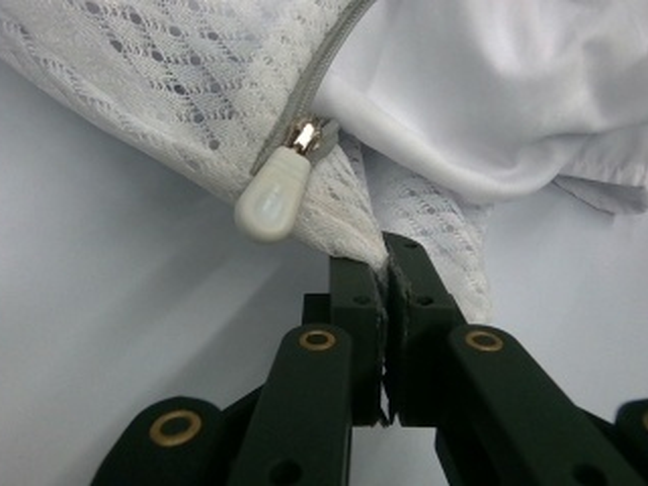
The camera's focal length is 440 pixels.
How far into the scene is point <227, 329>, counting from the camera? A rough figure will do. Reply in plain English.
Looks like 11 cm.
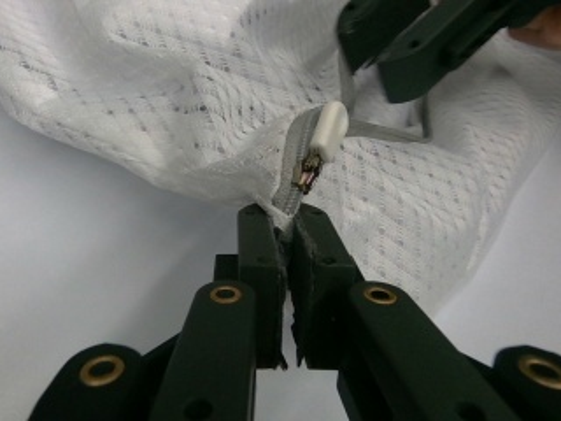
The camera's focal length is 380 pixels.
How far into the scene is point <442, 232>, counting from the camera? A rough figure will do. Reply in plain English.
Looks like 16 cm.
